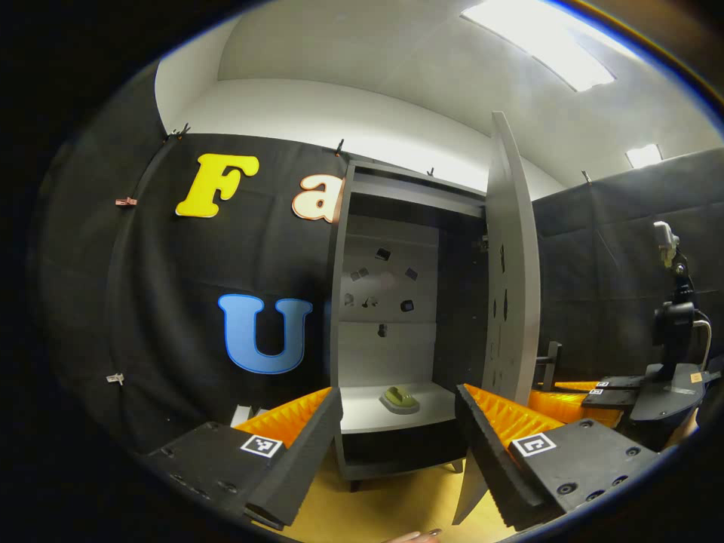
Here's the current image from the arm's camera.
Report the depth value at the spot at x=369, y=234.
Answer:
781 mm
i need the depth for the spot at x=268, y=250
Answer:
820 mm
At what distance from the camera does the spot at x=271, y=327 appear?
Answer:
781 mm
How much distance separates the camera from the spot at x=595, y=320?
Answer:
630 mm
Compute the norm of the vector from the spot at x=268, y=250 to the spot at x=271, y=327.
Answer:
305 mm
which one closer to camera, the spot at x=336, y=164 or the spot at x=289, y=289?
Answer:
The spot at x=289, y=289
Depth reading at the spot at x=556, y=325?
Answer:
824 mm
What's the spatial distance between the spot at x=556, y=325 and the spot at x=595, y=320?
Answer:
211 mm
